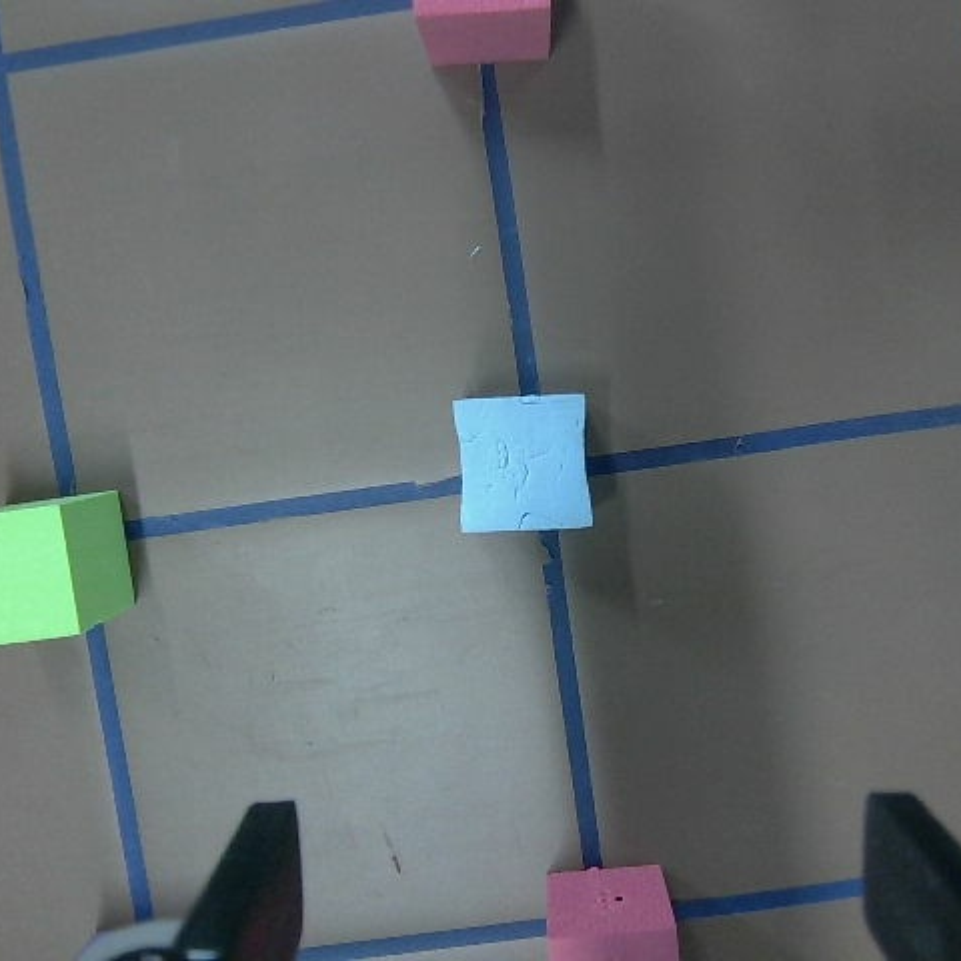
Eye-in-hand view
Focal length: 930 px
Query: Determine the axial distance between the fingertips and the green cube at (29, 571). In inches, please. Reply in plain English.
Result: Only counting the approach direction, the green cube at (29, 571) is forward of the fingertip plane by 10.6 in.
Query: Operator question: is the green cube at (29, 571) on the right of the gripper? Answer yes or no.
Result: No.
